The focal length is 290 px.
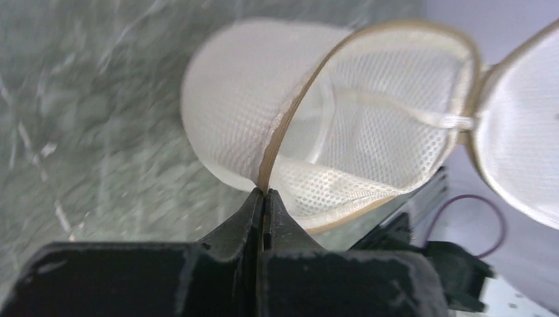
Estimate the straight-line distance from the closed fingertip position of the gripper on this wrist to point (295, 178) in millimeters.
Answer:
22

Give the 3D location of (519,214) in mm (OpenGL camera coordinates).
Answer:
(478, -107, -557)

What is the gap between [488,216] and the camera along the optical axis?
23.77 inches

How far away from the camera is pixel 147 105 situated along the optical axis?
0.24 meters

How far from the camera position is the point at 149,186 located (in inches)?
9.61

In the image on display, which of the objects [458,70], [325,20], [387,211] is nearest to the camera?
[458,70]

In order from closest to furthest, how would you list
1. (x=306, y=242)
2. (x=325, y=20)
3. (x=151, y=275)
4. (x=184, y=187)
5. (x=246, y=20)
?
(x=151, y=275), (x=306, y=242), (x=184, y=187), (x=246, y=20), (x=325, y=20)

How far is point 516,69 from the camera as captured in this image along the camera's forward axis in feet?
0.56

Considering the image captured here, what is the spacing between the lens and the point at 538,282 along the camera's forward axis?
1.890ft

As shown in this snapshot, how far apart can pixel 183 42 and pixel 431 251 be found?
40.7 cm

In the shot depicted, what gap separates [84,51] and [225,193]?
6.58 inches

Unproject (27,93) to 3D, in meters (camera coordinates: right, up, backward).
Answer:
(-0.169, 0.045, -0.189)

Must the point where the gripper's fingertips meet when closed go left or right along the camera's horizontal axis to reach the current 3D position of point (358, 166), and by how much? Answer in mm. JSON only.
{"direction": "right", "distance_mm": 59}

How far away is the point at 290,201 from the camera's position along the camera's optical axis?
0.16 meters

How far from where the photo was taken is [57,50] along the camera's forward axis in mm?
196

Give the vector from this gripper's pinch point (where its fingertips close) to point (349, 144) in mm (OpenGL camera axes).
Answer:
(53, 28, -42)

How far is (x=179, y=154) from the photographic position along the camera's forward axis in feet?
0.84

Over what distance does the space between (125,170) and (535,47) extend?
292mm

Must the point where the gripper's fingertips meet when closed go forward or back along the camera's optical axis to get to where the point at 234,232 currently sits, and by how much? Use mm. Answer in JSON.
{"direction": "back", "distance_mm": 61}

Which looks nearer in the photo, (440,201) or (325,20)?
(325,20)

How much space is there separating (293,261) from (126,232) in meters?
0.24

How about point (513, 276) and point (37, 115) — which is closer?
point (37, 115)

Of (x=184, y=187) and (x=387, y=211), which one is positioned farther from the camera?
(x=387, y=211)

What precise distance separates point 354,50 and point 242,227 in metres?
0.14

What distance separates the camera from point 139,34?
0.747ft

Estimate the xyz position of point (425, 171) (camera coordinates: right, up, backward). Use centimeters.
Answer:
(9.7, -0.7, -18.7)

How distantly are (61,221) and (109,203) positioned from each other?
0.108ft
